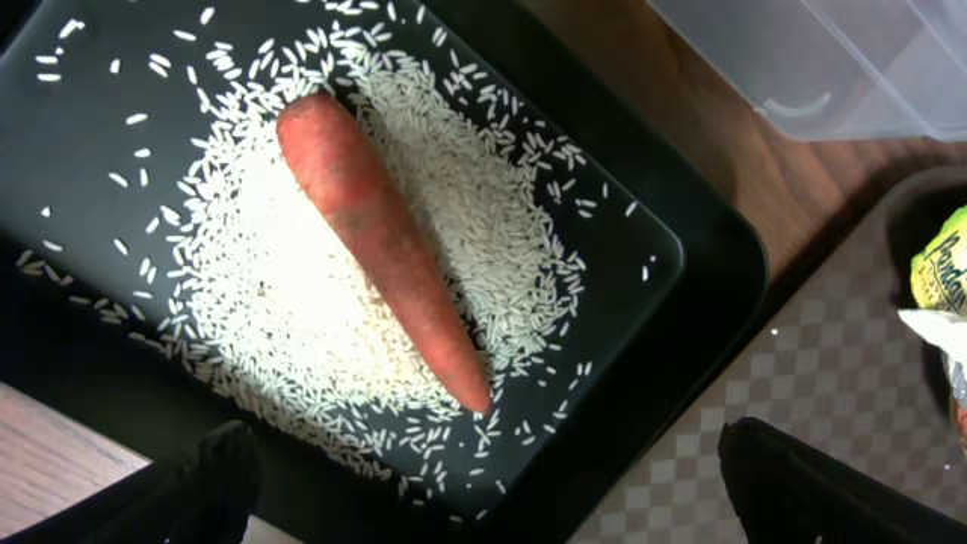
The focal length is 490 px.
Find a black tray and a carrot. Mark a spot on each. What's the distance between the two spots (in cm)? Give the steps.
Black tray: pixel (698, 287), depth ≈ 20.8 cm
Carrot: pixel (384, 248), depth ≈ 16.7 cm
Offset in the image plane ≈ 12.6 cm
Depth offset = 20.8 - 16.7 = 4.1 cm
Straight-line distance = √(offset in the image plane² + depth offset²) = √(12.6² + 4.1²) = 13.3 cm
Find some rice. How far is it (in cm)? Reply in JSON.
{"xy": [280, 302], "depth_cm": 19.0}
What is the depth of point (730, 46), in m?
0.188
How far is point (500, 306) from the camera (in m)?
0.205
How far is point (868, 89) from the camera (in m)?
0.159
